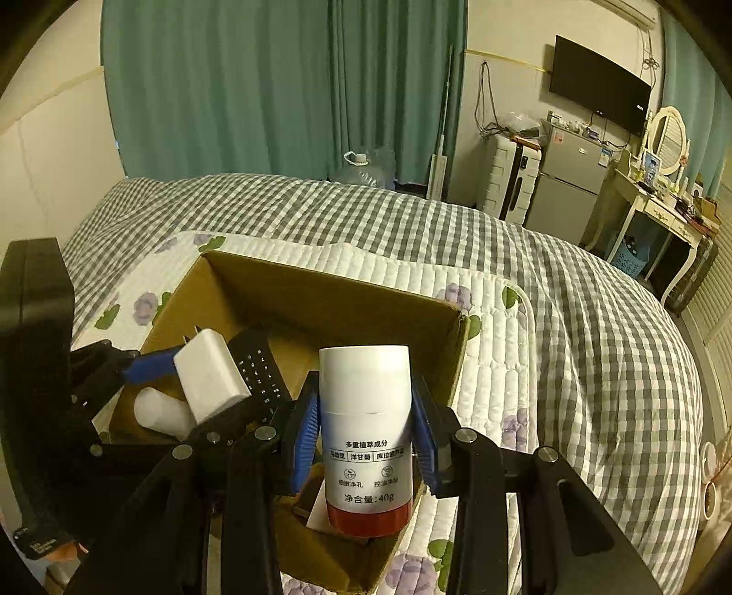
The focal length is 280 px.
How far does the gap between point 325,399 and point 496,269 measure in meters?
0.302

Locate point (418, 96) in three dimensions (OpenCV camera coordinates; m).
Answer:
(0.360, -1.436, 1.513)

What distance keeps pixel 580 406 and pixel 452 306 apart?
0.545ft

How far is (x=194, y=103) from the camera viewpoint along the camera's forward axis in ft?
2.547

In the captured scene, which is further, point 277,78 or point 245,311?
point 277,78

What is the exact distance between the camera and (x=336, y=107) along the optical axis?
1.686 m

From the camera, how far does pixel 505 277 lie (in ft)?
1.041

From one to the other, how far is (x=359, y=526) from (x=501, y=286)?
0.296 metres

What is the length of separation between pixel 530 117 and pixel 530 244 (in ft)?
5.072

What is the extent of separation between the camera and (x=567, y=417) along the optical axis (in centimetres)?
18.7

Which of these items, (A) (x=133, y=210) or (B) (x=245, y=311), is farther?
(A) (x=133, y=210)

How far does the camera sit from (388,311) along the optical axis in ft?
0.647

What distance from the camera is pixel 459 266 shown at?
1.097 ft

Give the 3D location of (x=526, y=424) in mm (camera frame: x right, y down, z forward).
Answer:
(144, 104, 207)

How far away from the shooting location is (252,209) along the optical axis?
42.6cm

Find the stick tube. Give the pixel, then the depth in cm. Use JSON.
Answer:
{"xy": [366, 435], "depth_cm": 8.7}

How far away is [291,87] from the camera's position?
4.060ft

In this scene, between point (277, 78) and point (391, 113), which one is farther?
point (391, 113)
